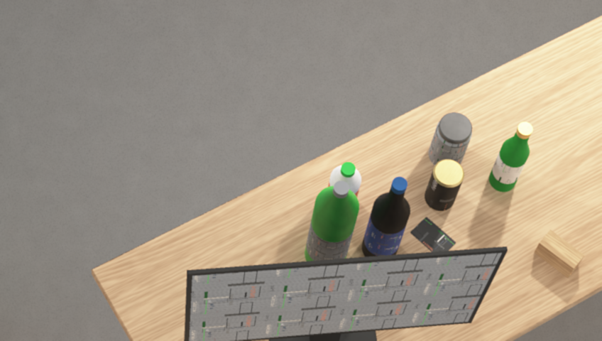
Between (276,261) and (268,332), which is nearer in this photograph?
(268,332)

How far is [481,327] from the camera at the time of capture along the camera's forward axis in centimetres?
309.0

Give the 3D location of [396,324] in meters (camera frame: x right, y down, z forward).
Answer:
(0.187, 0.301, 2.934)

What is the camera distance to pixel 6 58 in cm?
421.5

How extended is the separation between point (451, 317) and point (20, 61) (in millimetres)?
1778

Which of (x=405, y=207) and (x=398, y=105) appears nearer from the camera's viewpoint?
(x=405, y=207)

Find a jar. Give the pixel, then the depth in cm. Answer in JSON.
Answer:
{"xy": [451, 138], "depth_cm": 313.8}

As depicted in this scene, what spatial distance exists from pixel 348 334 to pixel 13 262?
4.047 ft

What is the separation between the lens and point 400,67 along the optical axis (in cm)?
431.2

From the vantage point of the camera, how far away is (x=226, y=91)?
166.40 inches

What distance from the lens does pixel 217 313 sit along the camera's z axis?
2.773 meters

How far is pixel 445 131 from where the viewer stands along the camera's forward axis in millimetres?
3144

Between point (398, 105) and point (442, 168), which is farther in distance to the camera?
point (398, 105)

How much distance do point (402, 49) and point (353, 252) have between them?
131.9cm

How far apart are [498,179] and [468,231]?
5.12 inches

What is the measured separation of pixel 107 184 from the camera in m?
4.062

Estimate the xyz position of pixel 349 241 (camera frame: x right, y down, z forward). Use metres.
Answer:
(0.098, 0.143, 3.023)

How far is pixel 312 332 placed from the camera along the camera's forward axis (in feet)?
9.573
